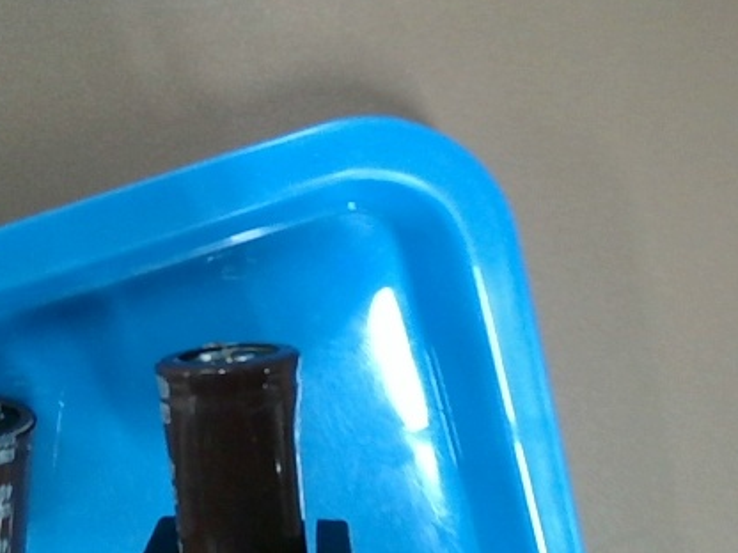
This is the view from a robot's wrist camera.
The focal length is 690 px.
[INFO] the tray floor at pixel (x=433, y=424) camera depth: 20 cm
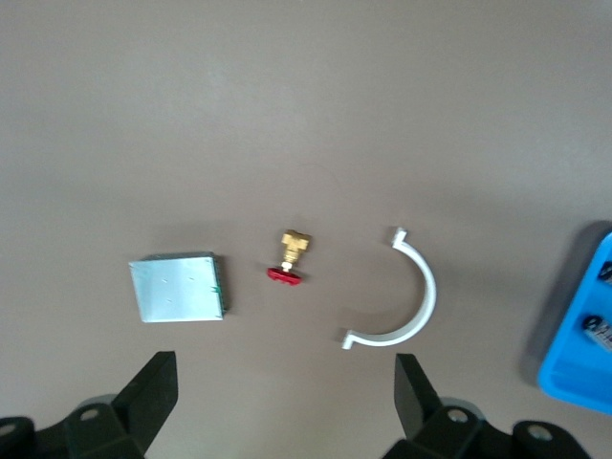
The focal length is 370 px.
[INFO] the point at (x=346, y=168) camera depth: 52 cm
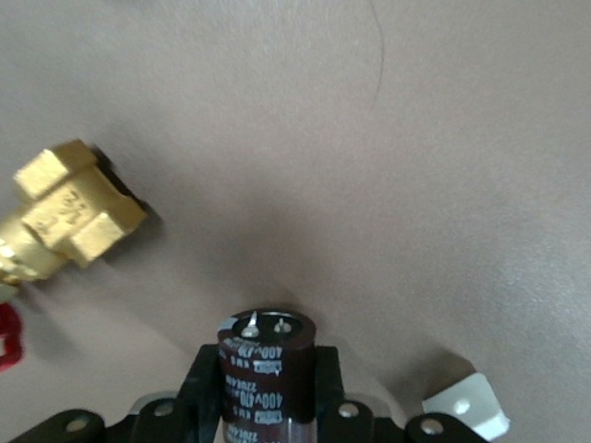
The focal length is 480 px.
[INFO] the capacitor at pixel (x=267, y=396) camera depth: 14 cm
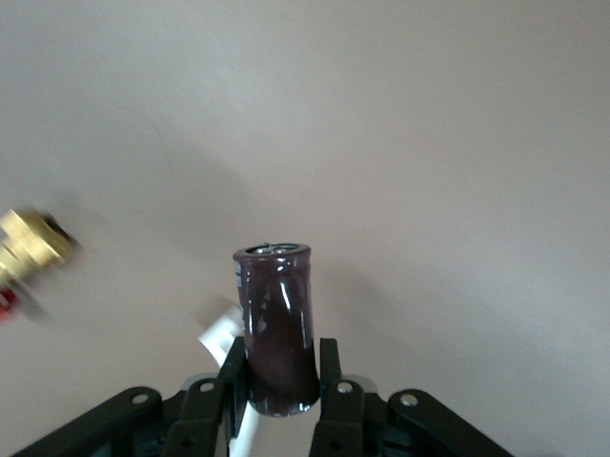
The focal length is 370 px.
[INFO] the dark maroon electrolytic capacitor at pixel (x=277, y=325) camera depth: 13 cm
